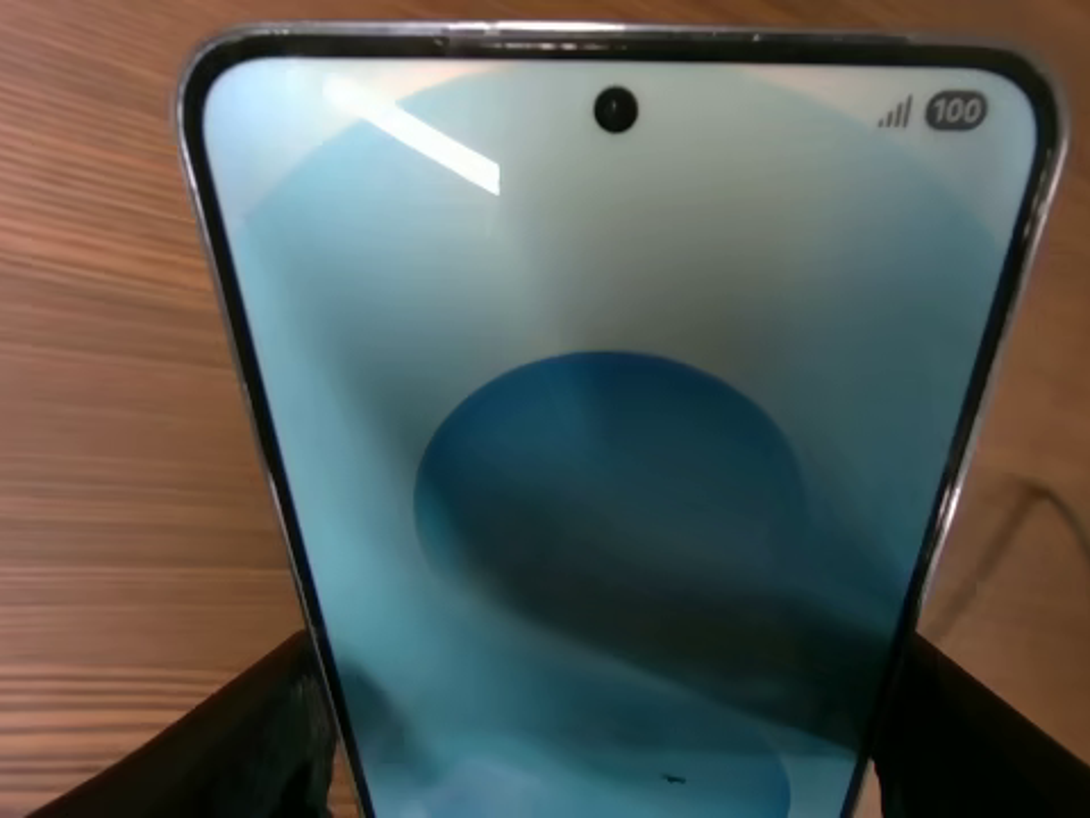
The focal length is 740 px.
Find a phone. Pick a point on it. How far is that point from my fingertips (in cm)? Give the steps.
Where the fingertips would meet: pixel (607, 671), depth ≈ 9.5 cm
Phone: pixel (621, 253), depth ≈ 6.6 cm
Forward = object depth − fingertip depth = 6.6 − 9.5 = -2.9 cm
Right of the fingertips ≈ 0.2 cm
Down from the fingertips ≈ -4.8 cm
Distance = √(forward² + right² + down²) = √((-2.9)² + 0.2² + (-4.8)²) = 5.6 cm
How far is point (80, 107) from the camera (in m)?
0.195
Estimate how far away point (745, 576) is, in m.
0.080
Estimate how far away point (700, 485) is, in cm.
7.6
